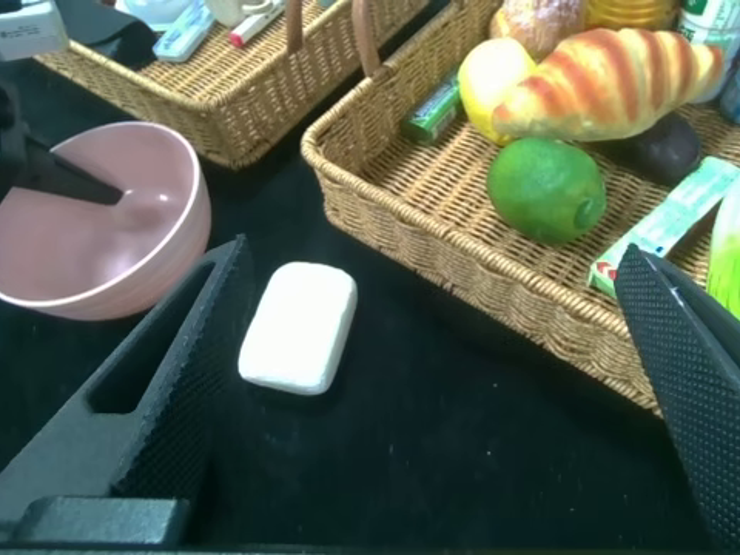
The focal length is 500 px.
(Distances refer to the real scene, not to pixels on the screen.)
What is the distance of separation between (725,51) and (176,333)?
0.41m

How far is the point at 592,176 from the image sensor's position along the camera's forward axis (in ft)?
0.96

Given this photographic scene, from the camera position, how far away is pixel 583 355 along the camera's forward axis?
0.927 ft

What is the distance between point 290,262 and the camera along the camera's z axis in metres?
0.35

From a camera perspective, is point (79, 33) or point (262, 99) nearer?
point (262, 99)

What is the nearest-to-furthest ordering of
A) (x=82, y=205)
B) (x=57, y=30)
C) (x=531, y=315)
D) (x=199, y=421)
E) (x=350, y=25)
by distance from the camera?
(x=199, y=421)
(x=531, y=315)
(x=57, y=30)
(x=82, y=205)
(x=350, y=25)

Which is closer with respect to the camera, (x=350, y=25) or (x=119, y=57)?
(x=350, y=25)

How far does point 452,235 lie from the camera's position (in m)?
0.28

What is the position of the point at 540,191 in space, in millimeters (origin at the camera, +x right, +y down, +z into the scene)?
(102, -51, 294)

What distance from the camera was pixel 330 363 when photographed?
31.1 cm

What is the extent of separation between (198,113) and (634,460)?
388 mm

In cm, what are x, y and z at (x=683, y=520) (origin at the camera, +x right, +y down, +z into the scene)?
(16.3, 12.6, 24.8)

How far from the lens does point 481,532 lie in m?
0.26

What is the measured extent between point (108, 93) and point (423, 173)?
0.33 meters

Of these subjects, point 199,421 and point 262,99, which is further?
point 262,99

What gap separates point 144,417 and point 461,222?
0.31m

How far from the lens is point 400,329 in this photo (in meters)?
0.33

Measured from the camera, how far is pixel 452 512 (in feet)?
0.88

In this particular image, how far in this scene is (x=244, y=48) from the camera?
527 millimetres

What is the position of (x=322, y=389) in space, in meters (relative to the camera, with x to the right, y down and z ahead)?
(-0.028, 0.068, 0.308)

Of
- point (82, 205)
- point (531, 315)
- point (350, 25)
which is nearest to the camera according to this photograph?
point (531, 315)

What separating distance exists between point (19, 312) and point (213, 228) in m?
0.16

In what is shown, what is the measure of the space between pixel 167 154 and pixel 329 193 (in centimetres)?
12.8
